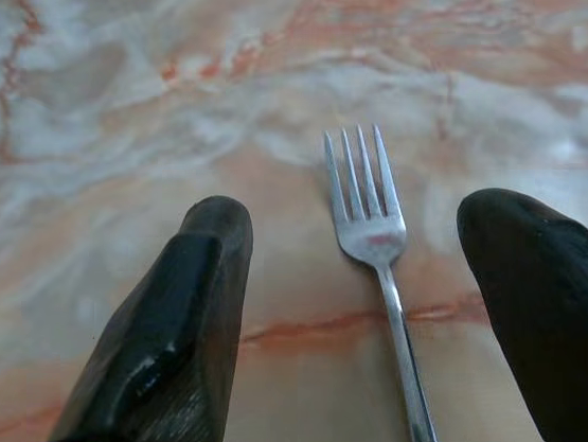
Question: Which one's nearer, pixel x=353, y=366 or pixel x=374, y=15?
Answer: Pixel x=353, y=366.

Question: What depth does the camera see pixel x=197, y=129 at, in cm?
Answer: About 19.7 cm.

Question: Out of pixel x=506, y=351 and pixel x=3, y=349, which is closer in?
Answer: Pixel x=506, y=351.

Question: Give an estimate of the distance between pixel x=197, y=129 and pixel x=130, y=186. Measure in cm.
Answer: About 4.0 cm.

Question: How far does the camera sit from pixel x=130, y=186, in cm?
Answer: About 18.0 cm.

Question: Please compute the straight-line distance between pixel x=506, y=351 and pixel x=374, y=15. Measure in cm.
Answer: About 20.7 cm.

